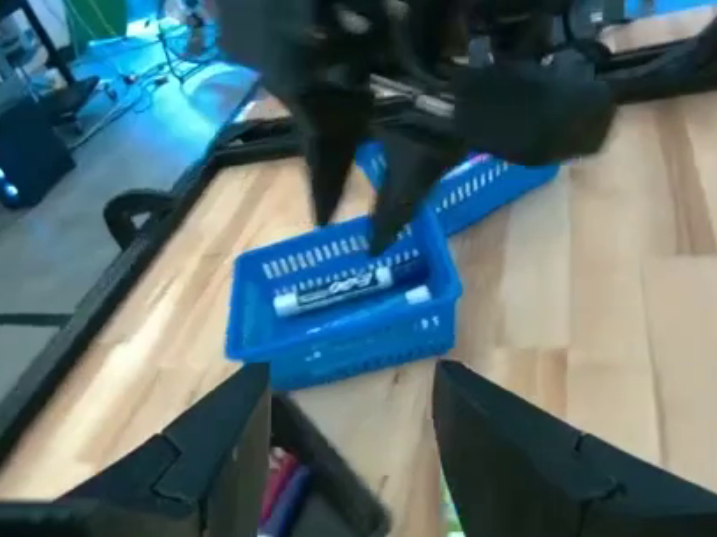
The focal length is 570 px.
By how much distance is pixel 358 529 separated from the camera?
0.28 m

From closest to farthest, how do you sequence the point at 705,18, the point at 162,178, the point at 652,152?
the point at 652,152, the point at 705,18, the point at 162,178

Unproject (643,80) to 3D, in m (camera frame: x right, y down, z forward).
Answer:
(0.250, -0.166, 0.534)

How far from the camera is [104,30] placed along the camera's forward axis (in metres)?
5.05

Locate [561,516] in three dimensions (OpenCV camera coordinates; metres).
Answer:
(0.023, 0.028, 0.066)

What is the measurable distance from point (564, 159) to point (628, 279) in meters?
0.22

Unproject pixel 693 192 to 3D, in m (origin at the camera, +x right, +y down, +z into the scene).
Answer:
(0.239, -0.054, 0.434)

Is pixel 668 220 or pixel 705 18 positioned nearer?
pixel 668 220

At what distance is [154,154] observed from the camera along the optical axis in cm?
332.6

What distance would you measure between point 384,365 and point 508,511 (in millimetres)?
307

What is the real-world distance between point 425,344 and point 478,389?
0.28 meters

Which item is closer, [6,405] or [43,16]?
[6,405]

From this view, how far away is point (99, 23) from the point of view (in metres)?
5.01

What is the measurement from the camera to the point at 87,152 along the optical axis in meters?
3.73

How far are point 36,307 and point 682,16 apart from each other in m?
2.46

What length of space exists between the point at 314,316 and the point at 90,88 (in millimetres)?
4597

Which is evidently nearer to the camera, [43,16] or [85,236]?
[85,236]

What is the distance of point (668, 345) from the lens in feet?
1.11

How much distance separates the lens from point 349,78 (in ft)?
0.87

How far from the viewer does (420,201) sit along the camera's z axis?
269mm

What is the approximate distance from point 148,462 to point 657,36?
71.1 cm

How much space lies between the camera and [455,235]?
476mm

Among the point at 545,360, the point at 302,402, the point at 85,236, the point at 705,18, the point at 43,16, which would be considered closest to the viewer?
the point at 545,360
